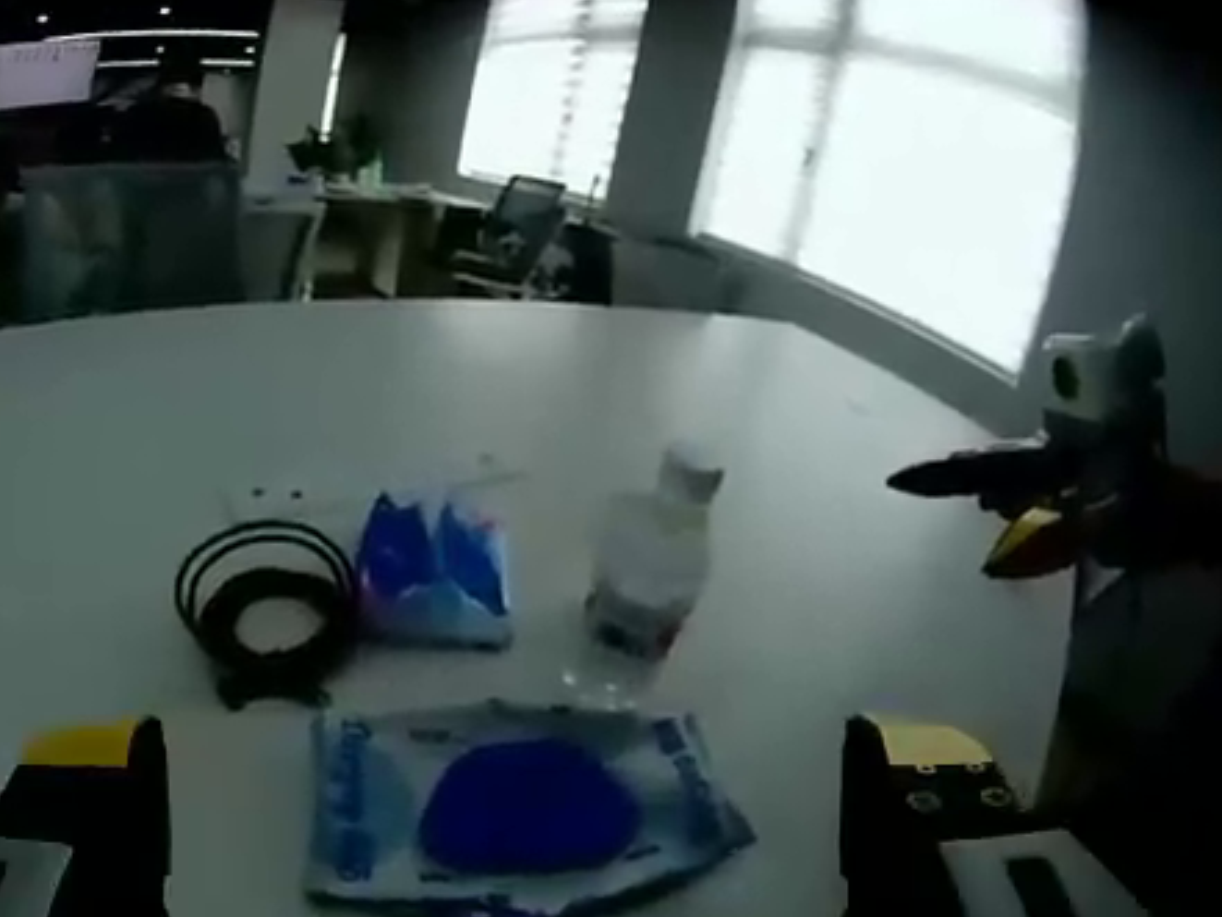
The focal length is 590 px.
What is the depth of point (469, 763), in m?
0.28
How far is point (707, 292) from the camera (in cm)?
175.1
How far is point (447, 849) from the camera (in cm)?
23.6
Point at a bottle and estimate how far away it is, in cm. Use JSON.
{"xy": [649, 583], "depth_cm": 29.2}
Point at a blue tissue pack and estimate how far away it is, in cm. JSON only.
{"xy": [477, 818], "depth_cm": 25.4}
